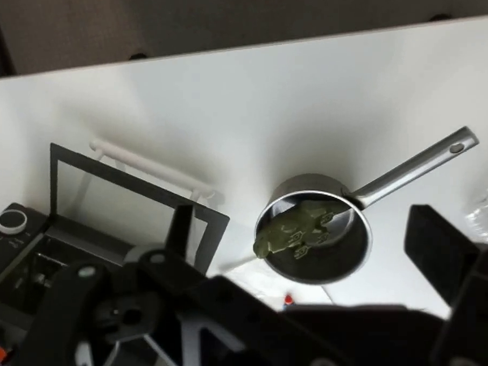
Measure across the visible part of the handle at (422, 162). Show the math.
Real size ~ 15.0 cm
Edge pixels: (355, 202), (473, 133)
Apparent size = sqrt((473 - 355)**2 + (202 - 133)**2) = 137 px
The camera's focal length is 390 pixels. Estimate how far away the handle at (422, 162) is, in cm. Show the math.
Distance from the camera = focal length * real size / apparent size = 390 * 15.0 / 137 = 42.7 cm
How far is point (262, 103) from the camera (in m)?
0.544
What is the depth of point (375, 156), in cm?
54.4
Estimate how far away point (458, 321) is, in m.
0.082
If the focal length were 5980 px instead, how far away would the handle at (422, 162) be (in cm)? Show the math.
Distance from the camera = focal length * real size / apparent size = 5980 * 15.0 / 137 = 654.7 cm
